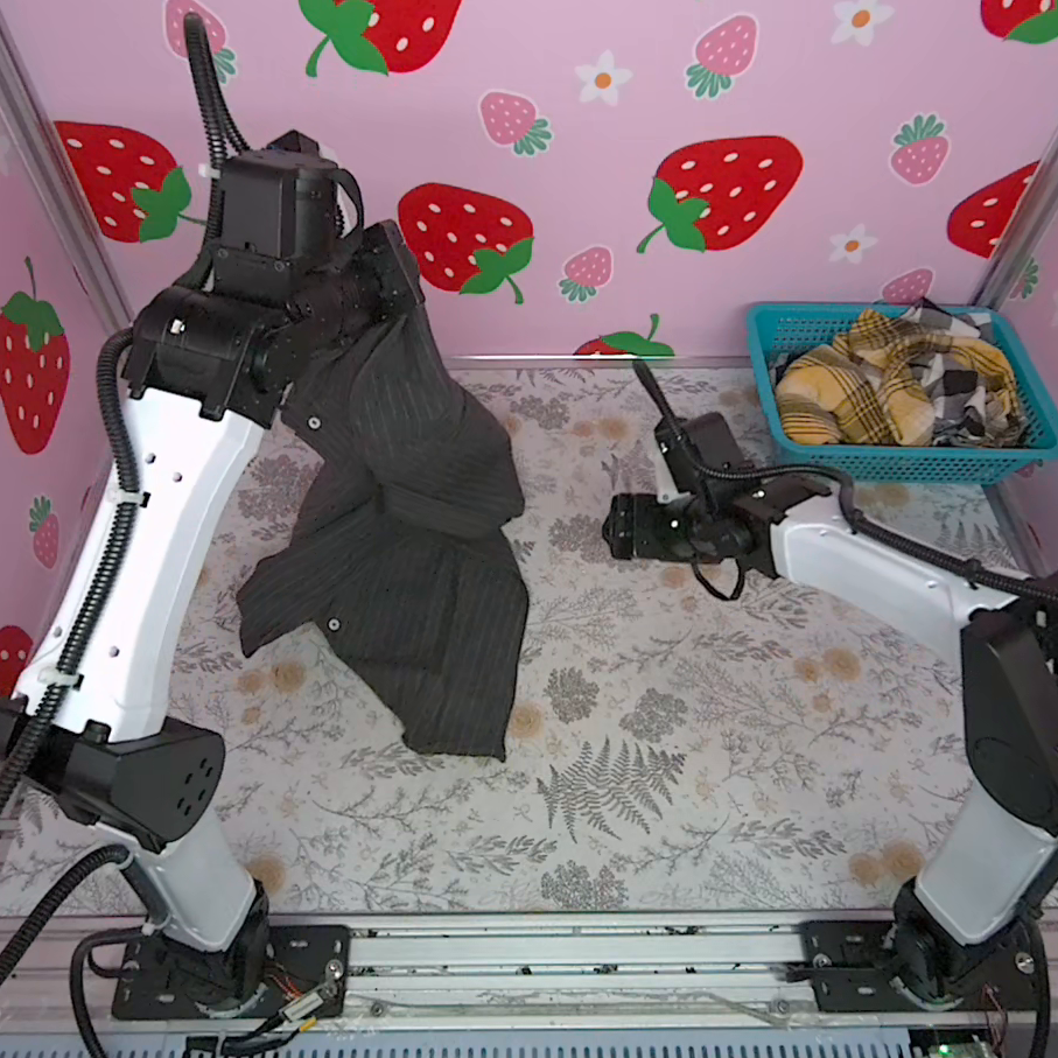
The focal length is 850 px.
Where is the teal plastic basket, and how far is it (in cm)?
(777, 329), 117.3 cm
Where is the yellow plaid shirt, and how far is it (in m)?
(916, 375), 1.085 m
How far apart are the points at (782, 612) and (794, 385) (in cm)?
28.5
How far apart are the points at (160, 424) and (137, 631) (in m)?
0.109
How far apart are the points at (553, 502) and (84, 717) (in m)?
0.720
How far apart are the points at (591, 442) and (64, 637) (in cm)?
79.8
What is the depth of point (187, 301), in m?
0.473
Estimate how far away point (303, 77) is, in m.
0.951
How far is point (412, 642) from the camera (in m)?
0.949
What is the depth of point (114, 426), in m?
0.443
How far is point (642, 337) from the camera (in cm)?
125.0
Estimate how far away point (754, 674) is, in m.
0.936
